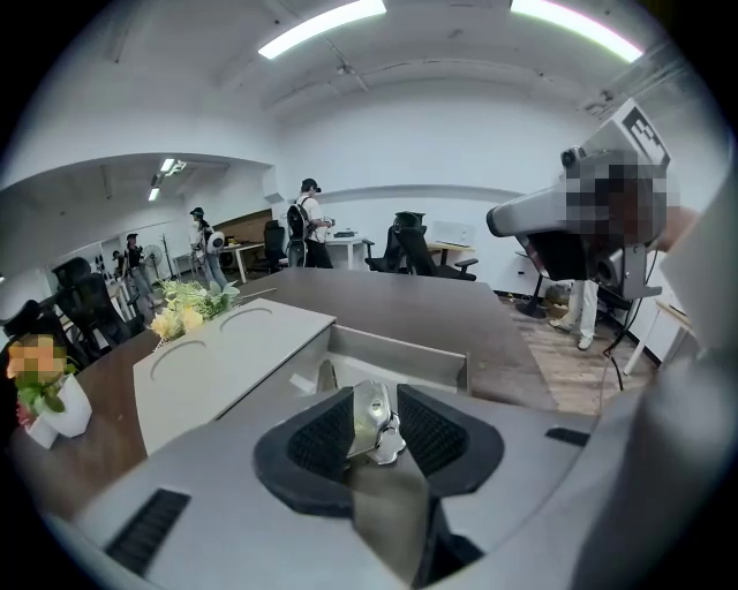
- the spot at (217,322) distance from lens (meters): 0.209
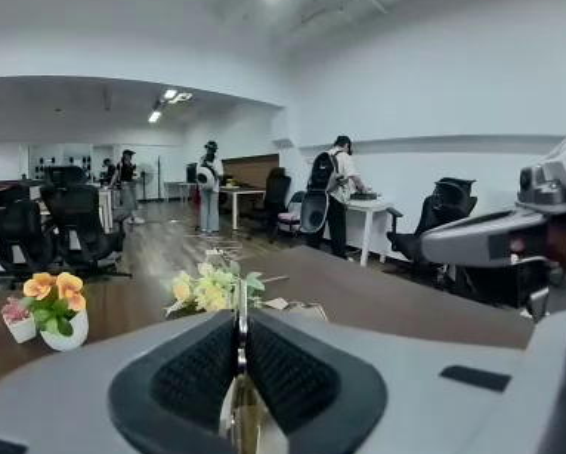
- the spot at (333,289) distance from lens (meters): 0.613
